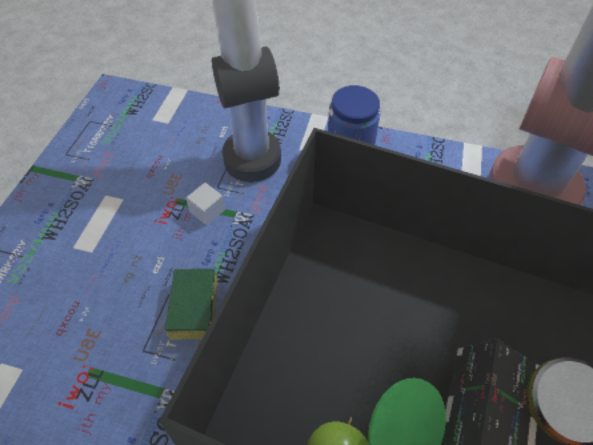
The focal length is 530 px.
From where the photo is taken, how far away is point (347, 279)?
30.79 inches

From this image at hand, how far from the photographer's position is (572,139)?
2.302ft

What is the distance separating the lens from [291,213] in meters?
0.73

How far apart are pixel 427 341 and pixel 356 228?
0.637 ft

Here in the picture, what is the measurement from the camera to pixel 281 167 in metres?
0.90

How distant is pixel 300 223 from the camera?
81.3cm

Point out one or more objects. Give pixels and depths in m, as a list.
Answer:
- sponge (191, 304): 0.726 m
- coaster (407, 428): 0.607 m
- can (573, 401): 0.586 m
- cube (205, 203): 0.809 m

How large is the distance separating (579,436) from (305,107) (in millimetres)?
1847

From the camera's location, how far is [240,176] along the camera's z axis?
868mm

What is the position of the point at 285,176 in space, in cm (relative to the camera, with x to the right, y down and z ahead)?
(-1.8, -7.9, 88.9)

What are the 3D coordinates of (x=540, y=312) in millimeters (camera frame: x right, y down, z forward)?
(335, 120, 755)

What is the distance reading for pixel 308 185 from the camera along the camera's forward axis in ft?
2.57

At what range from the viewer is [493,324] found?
74.6 cm

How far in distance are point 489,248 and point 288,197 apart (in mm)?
308
